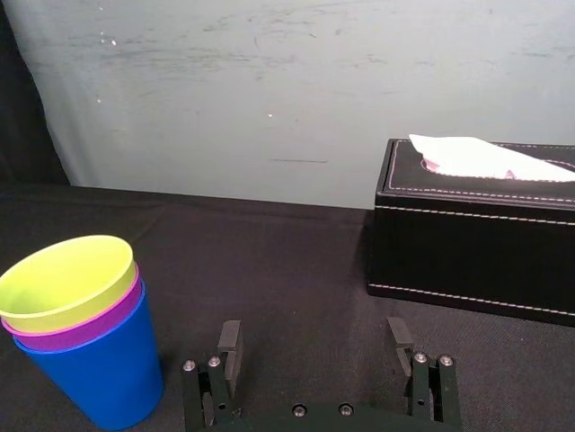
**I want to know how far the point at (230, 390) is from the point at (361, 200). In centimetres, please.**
A straight line from the point at (230, 390) to the point at (361, 200) would be 59.2 centimetres long.

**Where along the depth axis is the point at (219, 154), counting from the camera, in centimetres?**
The camera sees the point at (219, 154) at a depth of 74.8 centimetres.

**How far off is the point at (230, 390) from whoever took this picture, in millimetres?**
From where the picture was taken, the point at (230, 390) is about 148 millimetres away.

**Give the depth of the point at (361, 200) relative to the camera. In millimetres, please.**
The point at (361, 200) is at a depth of 704 millimetres.

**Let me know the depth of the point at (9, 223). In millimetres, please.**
The point at (9, 223) is at a depth of 451 millimetres.

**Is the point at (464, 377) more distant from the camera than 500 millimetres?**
no

